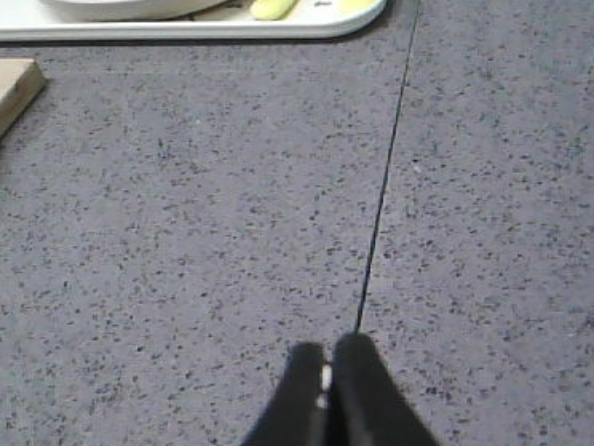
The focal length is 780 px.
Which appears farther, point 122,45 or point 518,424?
point 122,45

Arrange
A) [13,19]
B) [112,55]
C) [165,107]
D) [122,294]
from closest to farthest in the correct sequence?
[122,294] < [165,107] < [112,55] < [13,19]

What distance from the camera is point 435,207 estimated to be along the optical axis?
13.16 inches

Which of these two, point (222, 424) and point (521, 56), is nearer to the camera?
point (222, 424)

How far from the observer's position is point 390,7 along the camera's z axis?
46.8 centimetres

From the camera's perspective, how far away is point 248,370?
28.9 centimetres

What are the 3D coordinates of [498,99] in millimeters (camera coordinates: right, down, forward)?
(100, -61, 383)

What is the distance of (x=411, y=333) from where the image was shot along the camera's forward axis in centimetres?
28.9

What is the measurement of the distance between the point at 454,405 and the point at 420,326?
35mm

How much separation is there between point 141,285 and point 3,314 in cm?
5.7

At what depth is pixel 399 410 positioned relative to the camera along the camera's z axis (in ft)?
0.299

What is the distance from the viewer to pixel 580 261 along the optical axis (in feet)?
0.984

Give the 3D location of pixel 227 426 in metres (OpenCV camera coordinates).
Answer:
(-0.024, 0.069, 0.274)

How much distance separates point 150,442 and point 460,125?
20.1 cm

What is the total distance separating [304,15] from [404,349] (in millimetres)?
254

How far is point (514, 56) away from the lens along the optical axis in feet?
1.336

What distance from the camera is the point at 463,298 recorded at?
296 millimetres

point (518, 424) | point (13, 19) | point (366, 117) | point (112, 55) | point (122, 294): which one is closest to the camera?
point (518, 424)

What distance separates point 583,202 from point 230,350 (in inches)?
6.13

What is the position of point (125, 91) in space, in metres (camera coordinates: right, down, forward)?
(-0.096, -0.074, 0.444)

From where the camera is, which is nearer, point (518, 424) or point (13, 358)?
point (518, 424)

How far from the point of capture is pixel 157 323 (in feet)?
1.027

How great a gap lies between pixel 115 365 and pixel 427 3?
0.933 feet
